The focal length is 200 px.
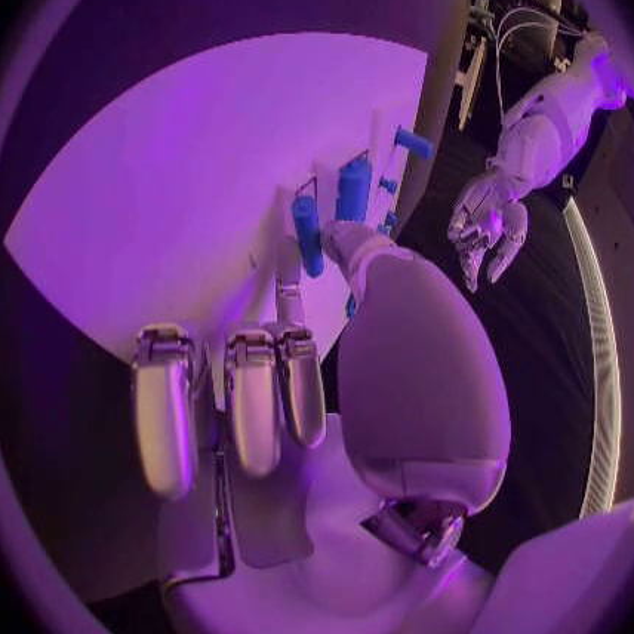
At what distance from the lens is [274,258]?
0.13 m

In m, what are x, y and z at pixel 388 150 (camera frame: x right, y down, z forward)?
(0.083, -0.154, 0.188)

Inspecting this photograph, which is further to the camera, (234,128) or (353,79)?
(353,79)

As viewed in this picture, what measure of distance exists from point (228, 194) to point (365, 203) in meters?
0.10

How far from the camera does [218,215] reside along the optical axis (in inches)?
3.30

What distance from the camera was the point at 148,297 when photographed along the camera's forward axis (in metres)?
0.07

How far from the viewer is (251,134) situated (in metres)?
0.07

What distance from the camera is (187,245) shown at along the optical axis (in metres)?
0.08

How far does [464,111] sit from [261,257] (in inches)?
64.62

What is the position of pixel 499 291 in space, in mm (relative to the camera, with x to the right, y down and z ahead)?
(1014, -97, 818)

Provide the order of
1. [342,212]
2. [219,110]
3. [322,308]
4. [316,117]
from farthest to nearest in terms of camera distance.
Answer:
[322,308]
[342,212]
[316,117]
[219,110]

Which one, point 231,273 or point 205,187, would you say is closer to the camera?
point 205,187

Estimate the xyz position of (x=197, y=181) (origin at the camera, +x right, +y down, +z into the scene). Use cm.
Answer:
(-5.1, -4.5, 6.7)

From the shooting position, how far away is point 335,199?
0.13 metres

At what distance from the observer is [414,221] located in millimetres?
961

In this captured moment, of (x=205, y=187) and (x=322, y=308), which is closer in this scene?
(x=205, y=187)

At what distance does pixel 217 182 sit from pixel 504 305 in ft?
4.21

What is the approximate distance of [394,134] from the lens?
18.1 centimetres

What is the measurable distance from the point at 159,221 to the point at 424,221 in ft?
3.89

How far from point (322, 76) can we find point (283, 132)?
0.131 feet

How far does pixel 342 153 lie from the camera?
0.439 feet

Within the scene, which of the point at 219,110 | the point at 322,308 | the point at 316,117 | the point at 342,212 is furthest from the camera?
the point at 322,308

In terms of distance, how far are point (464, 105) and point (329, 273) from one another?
1.56 m
